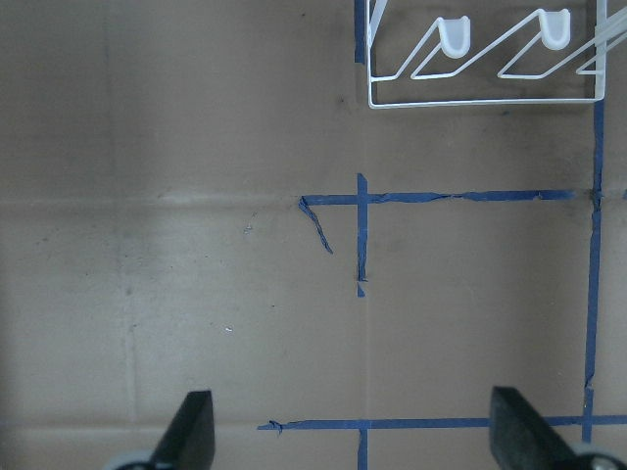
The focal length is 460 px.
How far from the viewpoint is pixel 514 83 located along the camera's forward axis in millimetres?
451

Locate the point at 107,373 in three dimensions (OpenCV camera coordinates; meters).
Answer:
(-0.222, 0.148, 0.484)

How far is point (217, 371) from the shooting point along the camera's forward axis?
48.3 centimetres

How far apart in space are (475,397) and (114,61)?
507 millimetres

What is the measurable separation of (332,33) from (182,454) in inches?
16.69

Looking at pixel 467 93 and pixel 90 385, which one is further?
pixel 90 385

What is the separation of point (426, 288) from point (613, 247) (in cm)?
19.5

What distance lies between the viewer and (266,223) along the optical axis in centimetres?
46.8

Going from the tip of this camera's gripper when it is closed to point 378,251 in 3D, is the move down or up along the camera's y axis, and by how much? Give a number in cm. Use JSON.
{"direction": "up", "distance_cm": 4.1}

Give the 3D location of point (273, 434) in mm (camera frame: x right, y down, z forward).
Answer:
(-45, 214, 489)

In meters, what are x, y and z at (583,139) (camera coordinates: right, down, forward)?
(0.269, -0.096, 0.456)

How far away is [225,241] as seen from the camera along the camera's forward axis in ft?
1.541

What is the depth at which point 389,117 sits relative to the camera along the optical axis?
1.497 feet

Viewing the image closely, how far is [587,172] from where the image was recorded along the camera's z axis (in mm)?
459

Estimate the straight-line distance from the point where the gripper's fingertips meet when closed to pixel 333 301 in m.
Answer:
0.314

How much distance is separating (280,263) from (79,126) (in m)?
0.246

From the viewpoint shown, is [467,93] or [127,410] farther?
[127,410]

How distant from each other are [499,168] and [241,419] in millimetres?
375

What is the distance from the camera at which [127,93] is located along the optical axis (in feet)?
1.497

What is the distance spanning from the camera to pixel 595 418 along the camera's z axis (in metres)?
0.482

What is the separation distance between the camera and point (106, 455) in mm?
493

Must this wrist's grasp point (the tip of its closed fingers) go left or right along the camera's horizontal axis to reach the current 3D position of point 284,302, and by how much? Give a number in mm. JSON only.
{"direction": "left", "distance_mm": 44}

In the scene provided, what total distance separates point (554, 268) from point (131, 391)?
18.19 inches

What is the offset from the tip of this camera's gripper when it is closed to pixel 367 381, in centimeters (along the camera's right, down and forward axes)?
(4.3, 9.7, 32.2)
